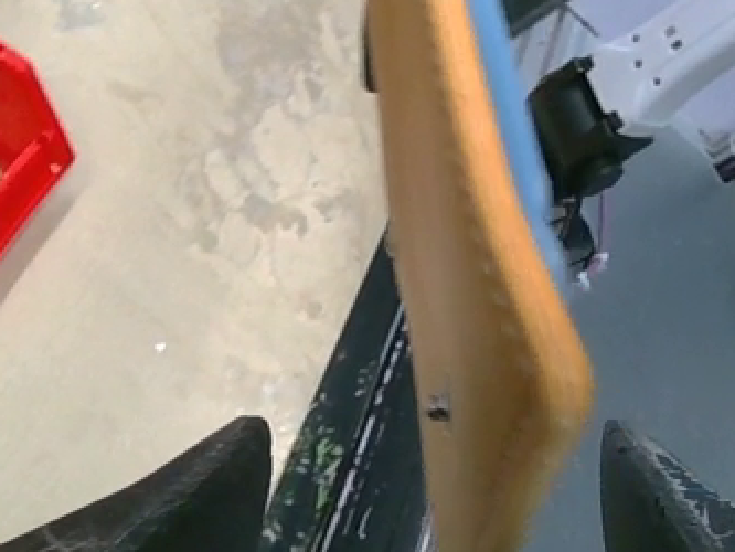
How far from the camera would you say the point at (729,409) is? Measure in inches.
30.2 in.
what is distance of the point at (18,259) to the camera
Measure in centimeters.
49.5 cm.
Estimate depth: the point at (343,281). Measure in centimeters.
60.6 cm.
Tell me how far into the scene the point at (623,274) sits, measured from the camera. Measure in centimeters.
76.6 cm.
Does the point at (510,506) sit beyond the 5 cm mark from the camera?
Yes.
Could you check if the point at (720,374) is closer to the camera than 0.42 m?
No.
